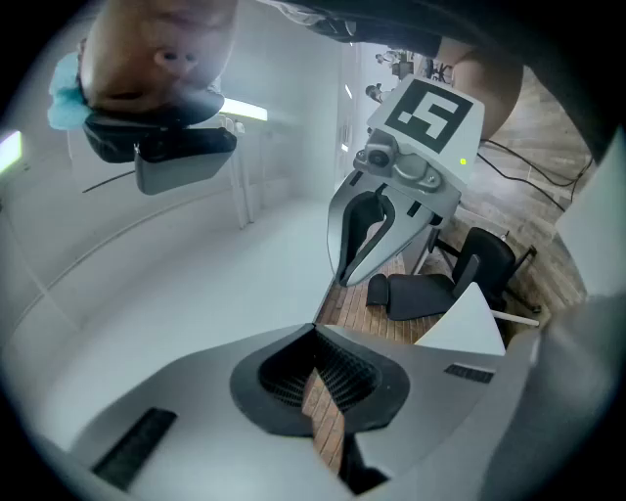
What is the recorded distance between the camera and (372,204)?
0.144 metres

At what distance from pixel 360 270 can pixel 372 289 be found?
100.8 cm

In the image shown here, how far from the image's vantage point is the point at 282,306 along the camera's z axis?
0.836 m

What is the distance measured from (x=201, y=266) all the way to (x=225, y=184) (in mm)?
1081

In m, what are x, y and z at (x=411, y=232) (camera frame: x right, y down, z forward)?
(0.082, -0.016, 0.108)

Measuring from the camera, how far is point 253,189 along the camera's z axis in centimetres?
195.0

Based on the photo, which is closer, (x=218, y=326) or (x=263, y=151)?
(x=218, y=326)

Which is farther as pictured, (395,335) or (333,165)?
(333,165)

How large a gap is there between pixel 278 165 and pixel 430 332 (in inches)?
109.46

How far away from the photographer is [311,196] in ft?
9.405

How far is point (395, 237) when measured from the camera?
0.375ft

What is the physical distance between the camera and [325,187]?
2.725 metres

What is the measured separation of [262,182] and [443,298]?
2.472 m

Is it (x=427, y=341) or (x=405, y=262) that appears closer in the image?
(x=427, y=341)

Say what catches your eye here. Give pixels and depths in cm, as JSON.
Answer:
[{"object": "black office chair", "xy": [441, 285], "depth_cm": 83.2}]

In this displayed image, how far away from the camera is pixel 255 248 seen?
1332 mm

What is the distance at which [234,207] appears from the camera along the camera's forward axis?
1.714 meters

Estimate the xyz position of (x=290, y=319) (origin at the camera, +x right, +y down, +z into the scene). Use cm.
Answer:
(-11.9, 37.8, 76.9)
